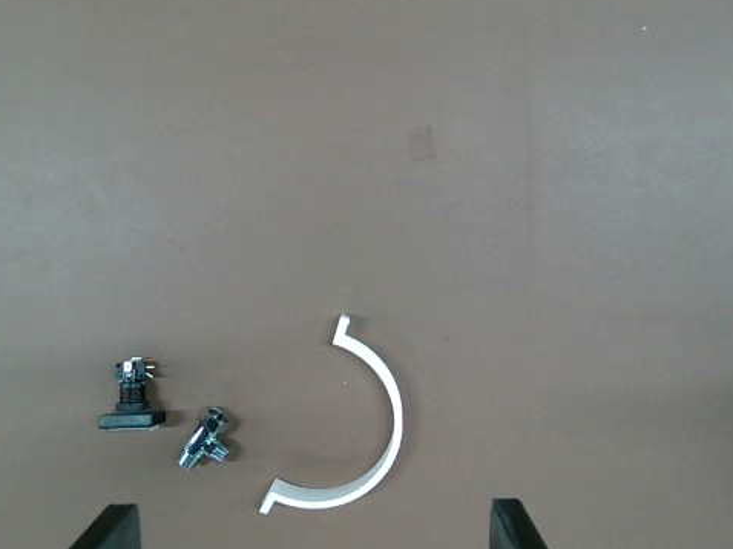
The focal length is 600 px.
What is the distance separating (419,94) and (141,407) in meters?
0.367

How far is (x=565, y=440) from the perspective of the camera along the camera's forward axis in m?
0.530

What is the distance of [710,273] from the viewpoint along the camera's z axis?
520mm

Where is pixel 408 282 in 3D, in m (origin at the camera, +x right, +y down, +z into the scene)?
(0.037, 0.008, 0.526)

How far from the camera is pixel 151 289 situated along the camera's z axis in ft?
1.745

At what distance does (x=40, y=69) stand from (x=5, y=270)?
183mm

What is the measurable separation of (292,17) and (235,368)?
1.025 feet

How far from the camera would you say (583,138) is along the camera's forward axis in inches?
20.33

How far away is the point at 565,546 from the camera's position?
535mm

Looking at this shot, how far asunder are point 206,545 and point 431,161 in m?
0.407

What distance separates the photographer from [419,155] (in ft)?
1.707

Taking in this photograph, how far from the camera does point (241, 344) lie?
0.533 metres

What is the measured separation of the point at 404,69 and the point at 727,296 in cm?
34.4

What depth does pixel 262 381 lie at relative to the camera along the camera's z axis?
1.751ft

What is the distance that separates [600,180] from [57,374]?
1.698 feet

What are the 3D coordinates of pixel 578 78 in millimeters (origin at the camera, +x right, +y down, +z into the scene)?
(181, -167, 514)

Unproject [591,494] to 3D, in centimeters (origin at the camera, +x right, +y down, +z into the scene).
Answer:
(20.3, 19.9, 53.2)

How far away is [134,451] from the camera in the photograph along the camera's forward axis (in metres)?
0.540
